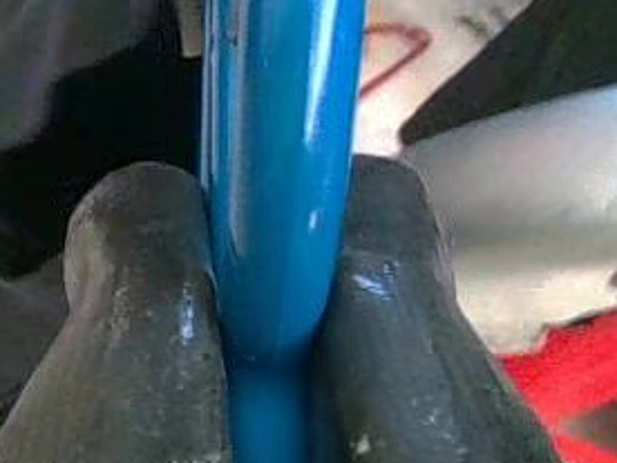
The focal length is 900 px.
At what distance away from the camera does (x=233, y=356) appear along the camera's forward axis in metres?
0.072

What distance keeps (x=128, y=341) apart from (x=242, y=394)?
11 mm

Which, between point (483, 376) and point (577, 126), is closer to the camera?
point (483, 376)

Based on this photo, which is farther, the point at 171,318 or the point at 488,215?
the point at 488,215

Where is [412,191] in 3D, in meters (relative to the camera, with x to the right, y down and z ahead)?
(0.010, -0.004, 0.089)

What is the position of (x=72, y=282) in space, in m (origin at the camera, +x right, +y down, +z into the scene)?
(-0.021, 0.005, 0.077)

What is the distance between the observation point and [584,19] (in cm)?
72.9

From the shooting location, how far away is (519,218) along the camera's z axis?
36.6cm

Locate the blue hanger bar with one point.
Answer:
[282, 41]

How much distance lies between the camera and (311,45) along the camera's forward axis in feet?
0.213

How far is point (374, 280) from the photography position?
2.91 inches

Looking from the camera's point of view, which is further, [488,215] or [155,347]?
[488,215]

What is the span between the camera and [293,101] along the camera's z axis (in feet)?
0.213

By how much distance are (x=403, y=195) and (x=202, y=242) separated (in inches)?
0.81

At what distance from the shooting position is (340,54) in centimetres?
6.6

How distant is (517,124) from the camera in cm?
38.1
